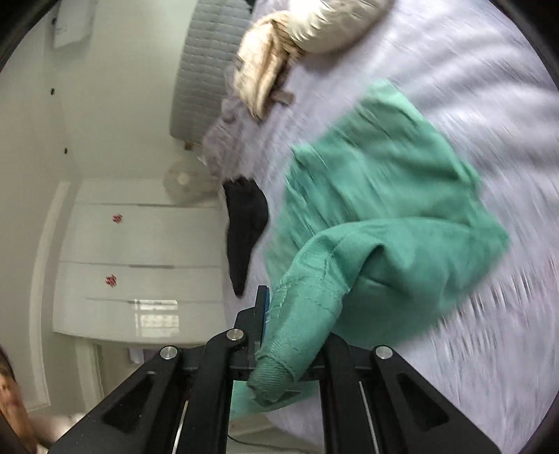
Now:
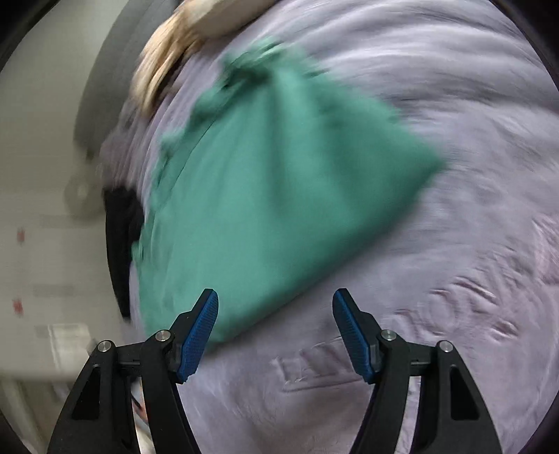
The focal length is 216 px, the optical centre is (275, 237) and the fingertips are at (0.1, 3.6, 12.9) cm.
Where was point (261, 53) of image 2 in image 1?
[377, 93]
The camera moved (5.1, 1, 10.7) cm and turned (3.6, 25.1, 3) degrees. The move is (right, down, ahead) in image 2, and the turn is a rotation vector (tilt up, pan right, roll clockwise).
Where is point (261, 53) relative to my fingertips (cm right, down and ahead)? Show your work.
In image 1: (377, 93)
Lens distortion: too large to triangulate
Depth by eye ≈ 17.2 cm
Right of the camera ≈ -1.6 cm
Down from the camera ≈ -20.3 cm
Offset = (right, down, depth) - fingertips = (-1.6, -20.3, 17.2) - (0.1, 3.6, 12.9) = (-1.7, -23.9, 4.3) cm
Would closing now pinch that exact spot? no
